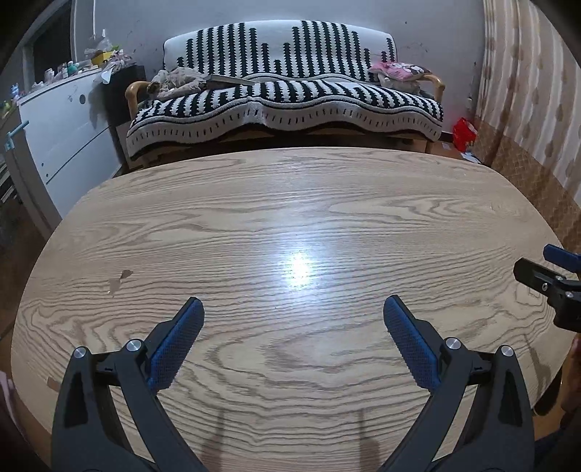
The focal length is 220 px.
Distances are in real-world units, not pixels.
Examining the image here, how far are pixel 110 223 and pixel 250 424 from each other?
350 millimetres

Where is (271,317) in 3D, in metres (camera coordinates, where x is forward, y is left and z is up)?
(0.187, 0.017, -0.072)

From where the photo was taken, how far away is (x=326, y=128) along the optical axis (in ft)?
2.981

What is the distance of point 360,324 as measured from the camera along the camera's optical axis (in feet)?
0.590

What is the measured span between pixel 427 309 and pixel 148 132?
1120 mm

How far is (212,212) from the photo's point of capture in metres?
0.288

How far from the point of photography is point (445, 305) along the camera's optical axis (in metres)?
0.184

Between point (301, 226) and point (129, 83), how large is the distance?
1604 millimetres

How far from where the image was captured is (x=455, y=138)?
1679 mm

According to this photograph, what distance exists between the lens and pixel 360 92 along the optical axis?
846mm

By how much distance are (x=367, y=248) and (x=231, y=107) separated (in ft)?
2.758

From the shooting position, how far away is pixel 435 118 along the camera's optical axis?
2.925 feet

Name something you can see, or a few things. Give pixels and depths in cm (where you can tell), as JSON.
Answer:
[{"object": "wooden table", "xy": [290, 225], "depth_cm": 26.8}, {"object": "veneer", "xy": [118, 281], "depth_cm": 20.5}, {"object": "white dresser", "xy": [69, 123]}, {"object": "black-and-white striped sofa", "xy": [287, 105], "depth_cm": 81.9}]

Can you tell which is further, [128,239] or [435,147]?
[435,147]

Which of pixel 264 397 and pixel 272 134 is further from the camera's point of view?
pixel 272 134

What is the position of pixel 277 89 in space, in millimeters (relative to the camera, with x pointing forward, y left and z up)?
(828, 57, 643)

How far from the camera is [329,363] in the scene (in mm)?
157

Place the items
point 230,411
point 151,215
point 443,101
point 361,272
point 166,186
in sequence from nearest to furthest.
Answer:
point 230,411 → point 361,272 → point 151,215 → point 166,186 → point 443,101
